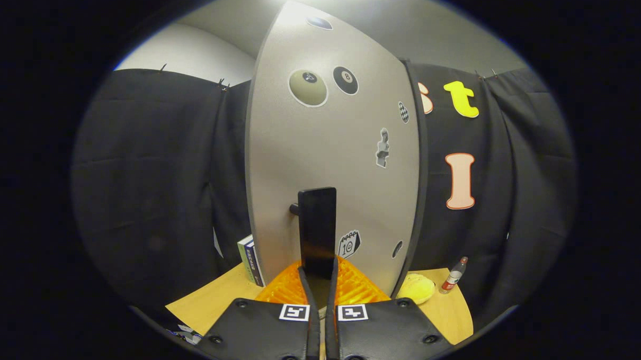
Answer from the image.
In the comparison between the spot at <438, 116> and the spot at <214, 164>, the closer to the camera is the spot at <438, 116>.
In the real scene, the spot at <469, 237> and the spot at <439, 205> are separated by 24.7 centimeters, point to point.
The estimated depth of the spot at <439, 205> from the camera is 53.3 centimeters.
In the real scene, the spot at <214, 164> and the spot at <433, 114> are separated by 100.2 centimeters, point to point.
